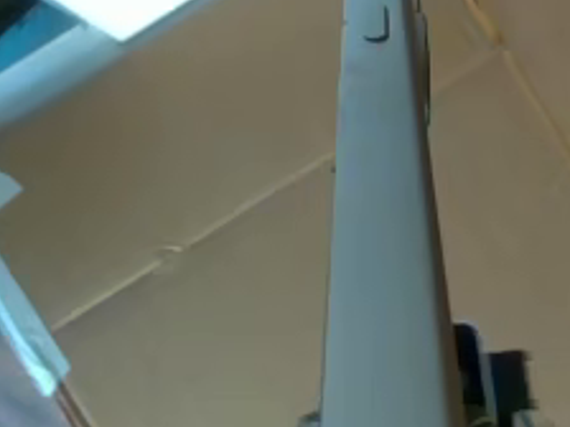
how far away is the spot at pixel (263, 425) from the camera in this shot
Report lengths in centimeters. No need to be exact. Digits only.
88
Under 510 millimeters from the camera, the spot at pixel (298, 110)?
no
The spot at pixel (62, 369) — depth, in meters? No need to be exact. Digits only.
0.90
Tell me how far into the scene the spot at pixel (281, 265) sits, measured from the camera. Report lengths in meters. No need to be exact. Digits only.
0.87
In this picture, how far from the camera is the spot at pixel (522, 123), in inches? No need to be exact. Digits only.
33
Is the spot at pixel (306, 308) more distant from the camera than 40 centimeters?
yes
